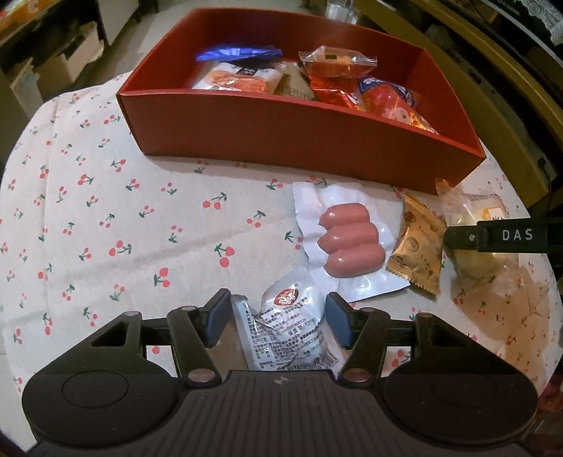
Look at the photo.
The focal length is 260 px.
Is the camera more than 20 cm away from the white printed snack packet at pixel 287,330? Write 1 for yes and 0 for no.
0
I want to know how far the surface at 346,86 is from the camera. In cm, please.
That's 22.7 cm.
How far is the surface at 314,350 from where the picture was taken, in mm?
Roughly 134 mm.
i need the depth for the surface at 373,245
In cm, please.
17.4 cm from the camera.
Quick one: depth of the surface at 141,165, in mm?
The camera is 193 mm from the surface at 141,165.
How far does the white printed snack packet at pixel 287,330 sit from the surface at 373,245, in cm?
Just about 8.5 cm.
